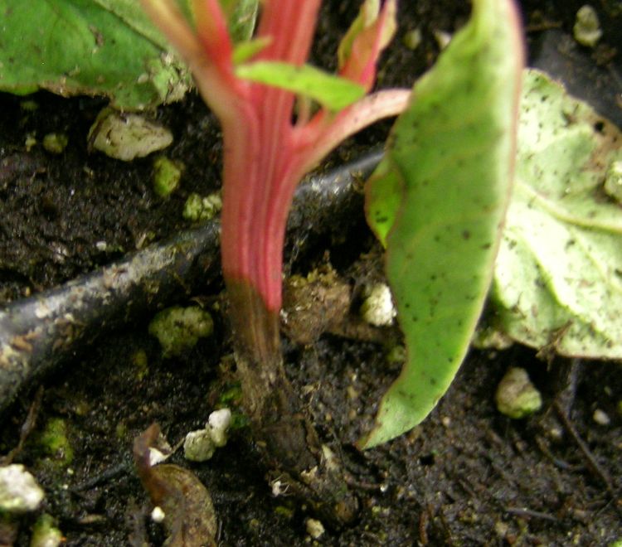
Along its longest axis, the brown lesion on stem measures 0.03 m.
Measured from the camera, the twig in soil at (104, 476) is 0.10 m away.
